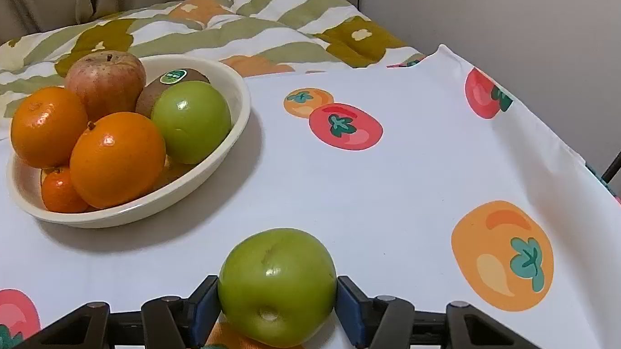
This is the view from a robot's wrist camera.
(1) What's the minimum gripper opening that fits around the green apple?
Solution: 4.5 centimetres
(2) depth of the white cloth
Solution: 21.3 centimetres
